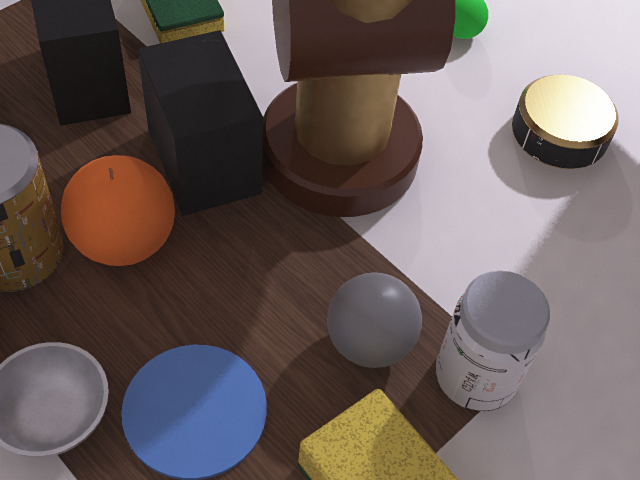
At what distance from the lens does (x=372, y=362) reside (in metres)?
0.62

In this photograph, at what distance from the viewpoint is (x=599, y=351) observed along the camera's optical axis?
2.205ft

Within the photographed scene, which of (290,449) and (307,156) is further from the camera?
(307,156)

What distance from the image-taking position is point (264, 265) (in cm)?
69.7

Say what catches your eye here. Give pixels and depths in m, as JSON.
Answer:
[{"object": "can", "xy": [564, 121], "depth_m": 0.757}, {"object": "jar", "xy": [492, 340], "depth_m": 0.559}]

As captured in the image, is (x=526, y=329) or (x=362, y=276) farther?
(x=362, y=276)

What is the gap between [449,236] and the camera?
0.72m

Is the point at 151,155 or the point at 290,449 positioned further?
the point at 151,155

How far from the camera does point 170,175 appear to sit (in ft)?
2.35

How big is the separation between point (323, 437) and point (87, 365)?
0.17 metres

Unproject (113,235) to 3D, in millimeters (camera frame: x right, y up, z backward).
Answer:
(-145, 3, -635)

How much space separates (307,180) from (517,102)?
0.762 ft

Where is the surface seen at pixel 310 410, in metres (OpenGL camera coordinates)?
(-0.007, -0.119, -0.630)

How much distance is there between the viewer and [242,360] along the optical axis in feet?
2.11

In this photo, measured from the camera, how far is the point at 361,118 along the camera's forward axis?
2.202 ft

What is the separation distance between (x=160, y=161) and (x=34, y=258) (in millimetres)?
148

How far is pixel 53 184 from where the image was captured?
2.392 ft

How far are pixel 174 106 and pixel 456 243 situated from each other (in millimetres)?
245
